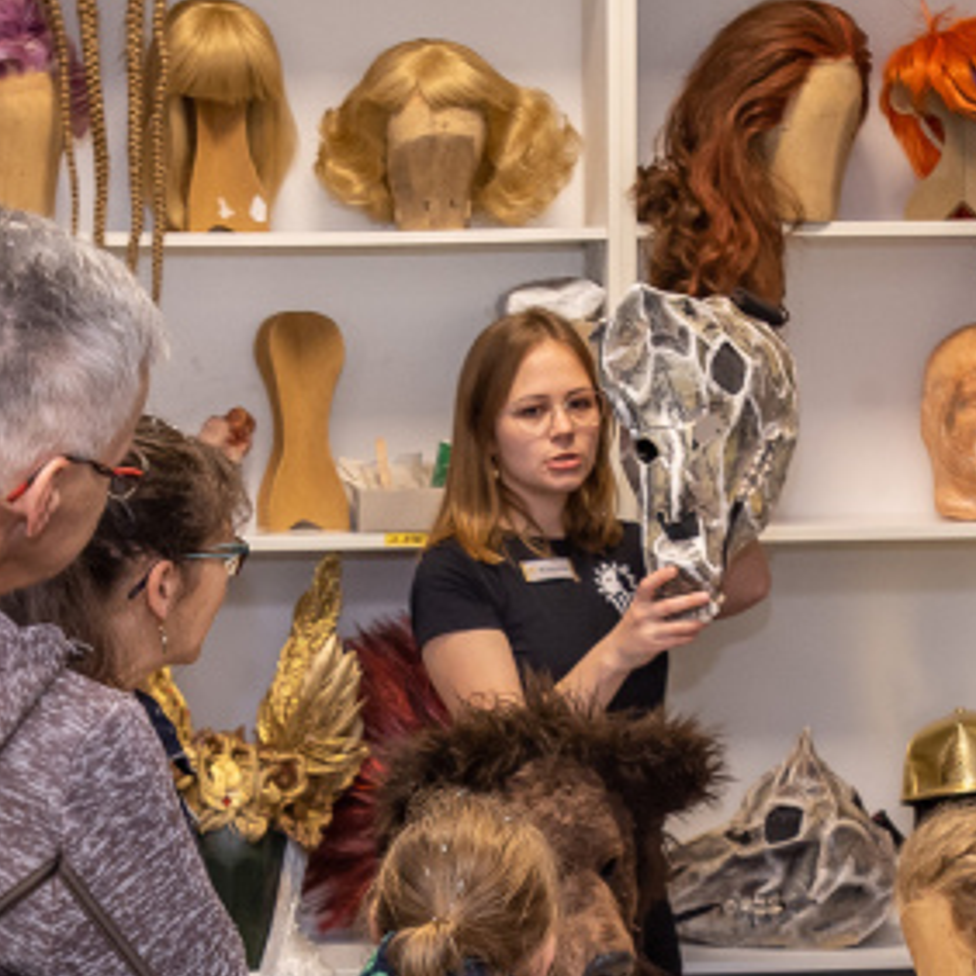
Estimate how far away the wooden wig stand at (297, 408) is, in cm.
385.4
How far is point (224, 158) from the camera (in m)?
3.75
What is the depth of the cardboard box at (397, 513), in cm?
371.7
